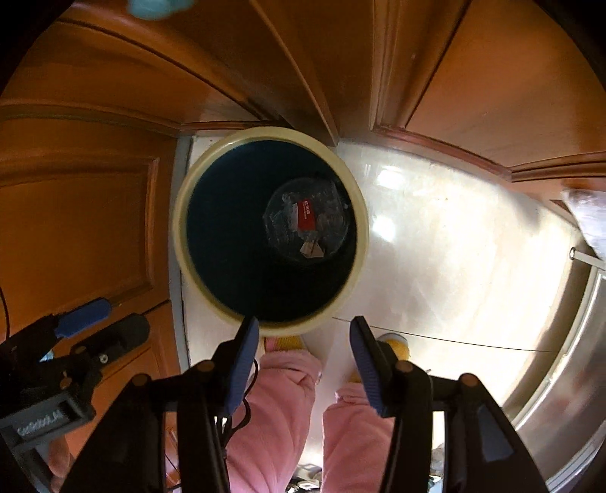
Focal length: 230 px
The point at (430, 163) lies at roughly 384 millimetres from the camera.
Comparing how far the point at (417, 125) and the point at (470, 110) are from the camera, the nearer is the point at (470, 110).
Comparing the point at (289, 434) with the point at (432, 286), the object at greater depth is the point at (432, 286).
Between the point at (408, 306) and the point at (179, 383), the more distant from the lens is the point at (408, 306).
The point at (408, 306) and the point at (179, 383) are 490 millimetres apart.
